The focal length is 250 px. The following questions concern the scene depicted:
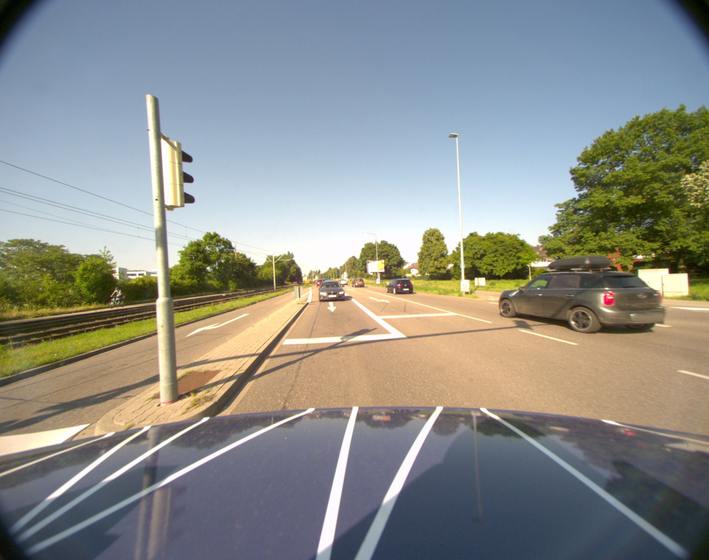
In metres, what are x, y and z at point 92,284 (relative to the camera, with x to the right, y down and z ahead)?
(-24.83, 0.15, 23.49)

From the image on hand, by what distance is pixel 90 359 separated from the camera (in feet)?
20.0

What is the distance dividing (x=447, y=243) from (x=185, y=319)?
6990 centimetres

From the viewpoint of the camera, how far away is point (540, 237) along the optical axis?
42.1 metres

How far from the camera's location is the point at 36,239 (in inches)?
2640

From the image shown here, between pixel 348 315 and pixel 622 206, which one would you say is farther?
pixel 622 206

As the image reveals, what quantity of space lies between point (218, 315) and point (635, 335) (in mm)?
15425

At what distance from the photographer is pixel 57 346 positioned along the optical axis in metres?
7.53

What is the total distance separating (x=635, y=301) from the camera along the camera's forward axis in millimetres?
5185

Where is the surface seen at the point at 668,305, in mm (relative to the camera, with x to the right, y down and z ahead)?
(6046, 427, 4813)

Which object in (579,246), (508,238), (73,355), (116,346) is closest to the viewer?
(73,355)

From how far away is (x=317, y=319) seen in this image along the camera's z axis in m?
10.5

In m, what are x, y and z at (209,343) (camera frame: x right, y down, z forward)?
(-4.10, 1.70, 6.98)

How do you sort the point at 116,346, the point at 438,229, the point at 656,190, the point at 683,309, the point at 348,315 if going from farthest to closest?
the point at 438,229 > the point at 656,190 > the point at 348,315 > the point at 116,346 > the point at 683,309

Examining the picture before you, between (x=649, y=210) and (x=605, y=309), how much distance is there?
131 ft

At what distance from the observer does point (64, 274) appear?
61.4 metres

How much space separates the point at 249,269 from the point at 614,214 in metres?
66.1

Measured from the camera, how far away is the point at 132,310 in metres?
19.6

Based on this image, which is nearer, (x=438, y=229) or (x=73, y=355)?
(x=73, y=355)

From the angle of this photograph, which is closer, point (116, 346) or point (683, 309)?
point (683, 309)

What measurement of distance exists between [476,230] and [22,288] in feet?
223

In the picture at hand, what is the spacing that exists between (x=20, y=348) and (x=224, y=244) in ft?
141

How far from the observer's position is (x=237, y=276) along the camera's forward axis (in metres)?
58.9
